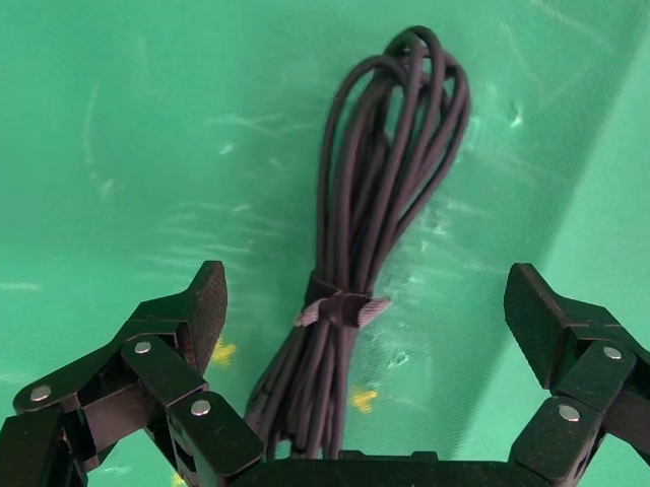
- Give me the depth of the point at x=437, y=25.
(A) 3.9 in (B) 6.1 in
- B
- The point at x=347, y=51 — depth?
(A) 6.2 in (B) 21.9 in (C) 11.7 in
- A
- Given the point at x=578, y=310 and the point at x=69, y=65, return the one farther from the camera.
(A) the point at x=69, y=65 (B) the point at x=578, y=310
- A
- Find the depth of the point at x=289, y=383.
(A) 3.6 in (B) 6.8 in
- B
- Let me check the distance from the point at x=289, y=383 to the point at x=334, y=147.
(A) 3.6 in (B) 7.6 in (C) 10.9 in (D) 5.3 in
- A
- Depth to the point at x=332, y=222, please.
(A) 31.8 in (B) 6.1 in (C) 10.6 in (D) 18.4 in
- B
- How far does the camera sit from the point at x=334, y=147?
(A) 6.4 in (B) 2.7 in (C) 4.2 in
- A
